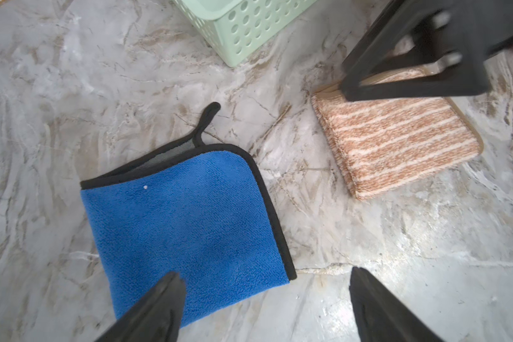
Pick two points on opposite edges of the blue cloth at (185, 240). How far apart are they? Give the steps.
Real size ≈ 16.1 cm
Edge pixels: (149, 152), (215, 311)
Size in the image = √((215 − 149)² + (311 − 152)²) = 172 px
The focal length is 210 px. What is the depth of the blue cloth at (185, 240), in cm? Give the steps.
Distance from the camera = focal length × real size / size in the image = 210 × 16.1 / 172 = 19.7 cm
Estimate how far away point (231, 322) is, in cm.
20.3
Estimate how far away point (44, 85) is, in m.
0.260
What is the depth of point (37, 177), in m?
0.235
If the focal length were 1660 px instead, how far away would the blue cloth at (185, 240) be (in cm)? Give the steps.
Distance from the camera = focal length × real size / size in the image = 1660 × 16.1 / 172 = 155.4 cm
